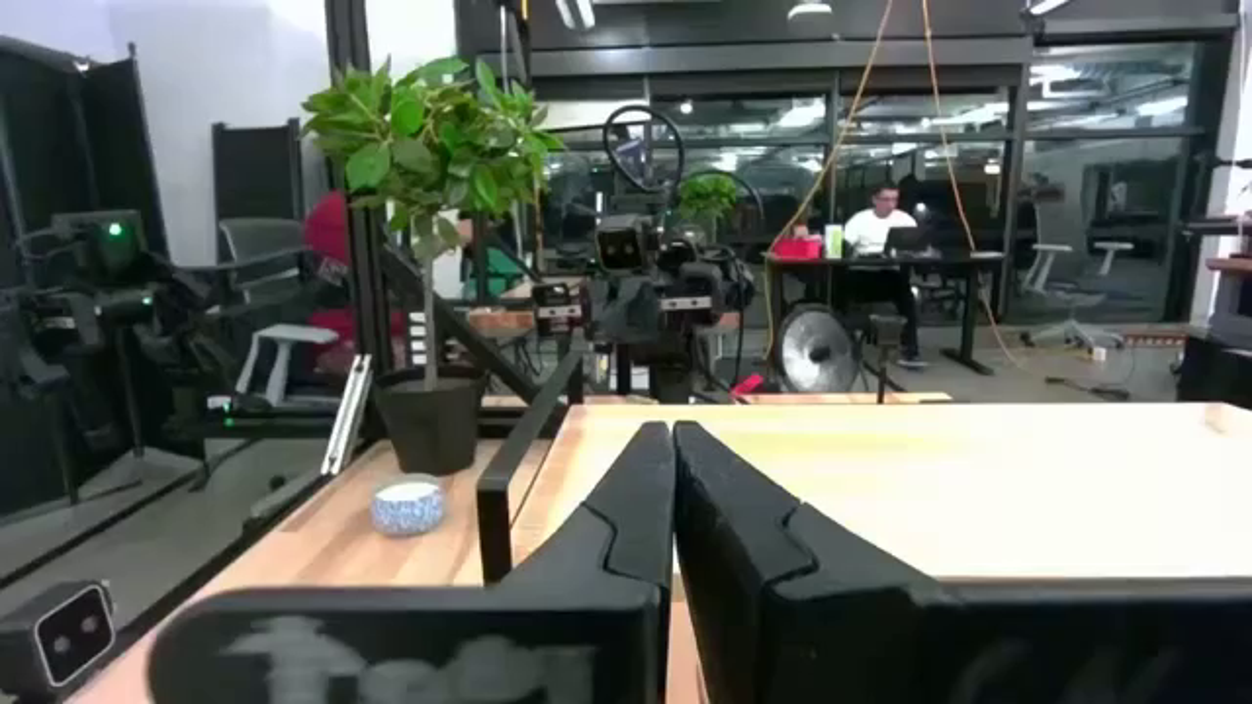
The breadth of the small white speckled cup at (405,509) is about 5.8 centimeters.
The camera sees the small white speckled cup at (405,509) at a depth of 53.3 centimeters.
